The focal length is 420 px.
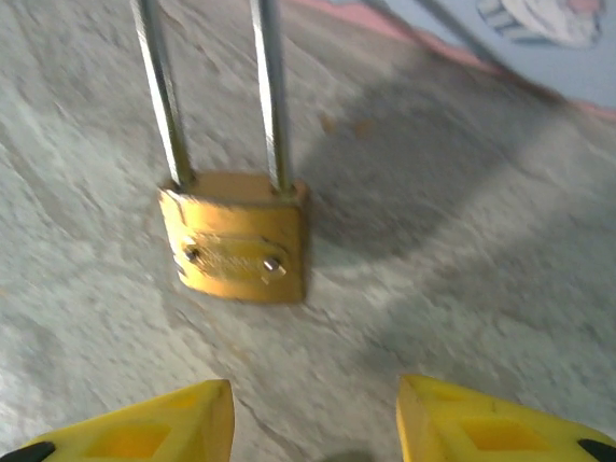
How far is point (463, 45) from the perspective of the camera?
0.268ft

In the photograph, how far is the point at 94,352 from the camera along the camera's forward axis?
11.3 cm

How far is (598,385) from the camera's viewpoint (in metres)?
0.088

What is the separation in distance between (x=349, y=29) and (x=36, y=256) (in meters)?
0.101

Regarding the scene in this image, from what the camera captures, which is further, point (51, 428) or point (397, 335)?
point (51, 428)

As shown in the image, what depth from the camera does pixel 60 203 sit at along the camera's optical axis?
4.41 inches

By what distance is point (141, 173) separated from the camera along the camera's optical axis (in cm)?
10.7

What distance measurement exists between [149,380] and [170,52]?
84mm

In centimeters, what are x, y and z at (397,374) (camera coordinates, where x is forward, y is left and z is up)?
(9.7, -2.1, -3.3)

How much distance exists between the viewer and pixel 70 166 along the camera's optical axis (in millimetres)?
111

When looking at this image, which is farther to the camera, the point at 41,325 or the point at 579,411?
the point at 41,325

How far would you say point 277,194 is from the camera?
7.9 centimetres

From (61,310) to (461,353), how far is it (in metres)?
0.104

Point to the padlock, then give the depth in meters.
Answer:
(234, 238), 0.082 meters

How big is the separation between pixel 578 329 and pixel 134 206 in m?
0.108

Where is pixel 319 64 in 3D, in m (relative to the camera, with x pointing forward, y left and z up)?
(0.096, -0.003, 0.038)

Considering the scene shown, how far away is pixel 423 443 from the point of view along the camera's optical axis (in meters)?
0.074
